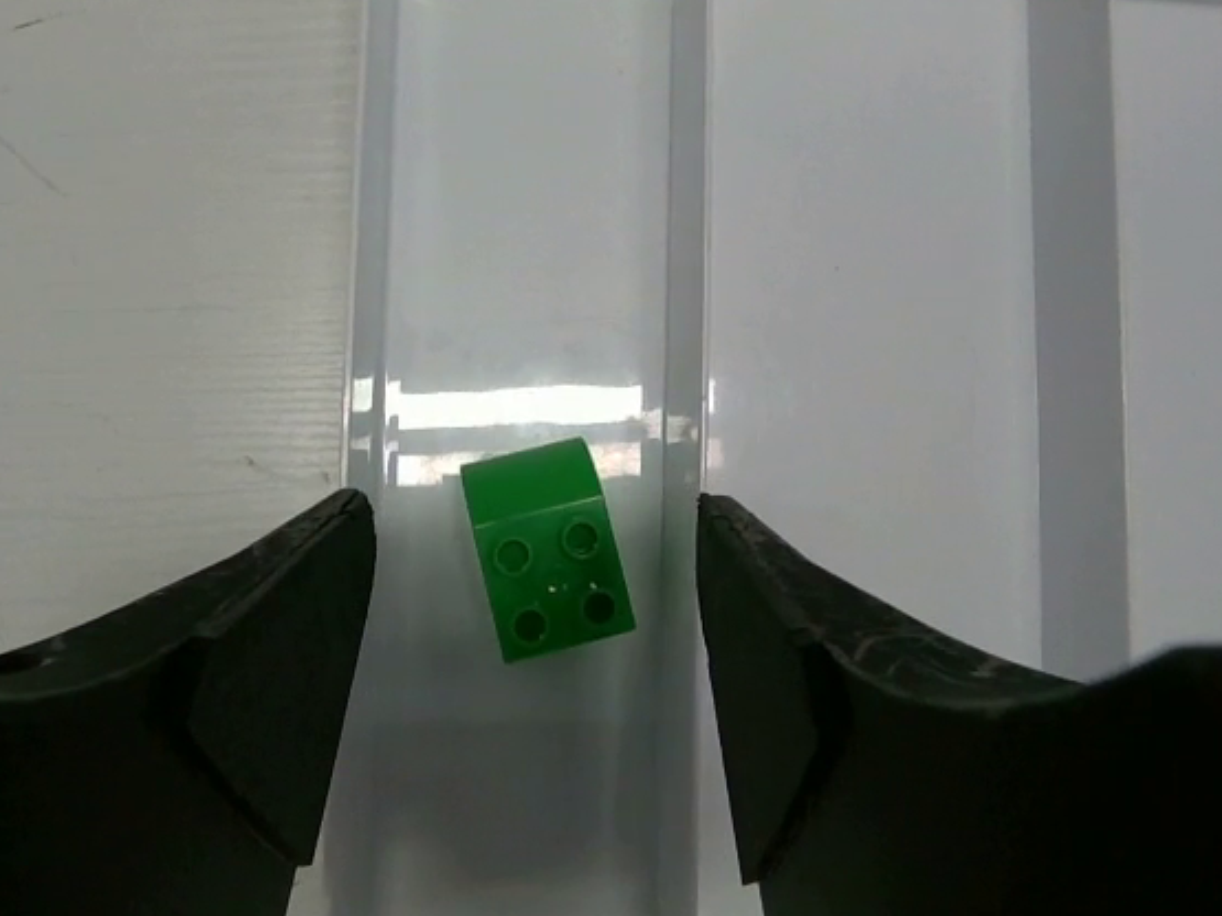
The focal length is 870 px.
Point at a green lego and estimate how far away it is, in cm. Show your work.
Position in the image: (547, 580)
Opposite edges: (522, 452), (571, 647)
Span in pixels = sqrt((571 - 522)**2 + (647 - 452)**2) = 201 px
Actual span ~ 4.7 cm
Depth = focal length * actual span / span in pixels = 870 * 4.7 / 201 = 20.3 cm
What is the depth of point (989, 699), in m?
0.062
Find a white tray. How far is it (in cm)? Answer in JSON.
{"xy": [692, 210], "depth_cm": 22.0}
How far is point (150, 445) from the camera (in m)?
0.217
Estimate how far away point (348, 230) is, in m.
0.226
